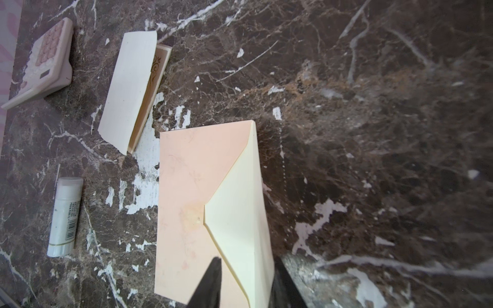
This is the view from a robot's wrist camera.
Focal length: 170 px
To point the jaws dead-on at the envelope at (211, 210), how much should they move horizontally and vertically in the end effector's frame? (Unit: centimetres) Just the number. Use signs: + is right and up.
-3, -3
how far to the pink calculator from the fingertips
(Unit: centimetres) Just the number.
39
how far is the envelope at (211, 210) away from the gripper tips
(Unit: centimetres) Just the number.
7
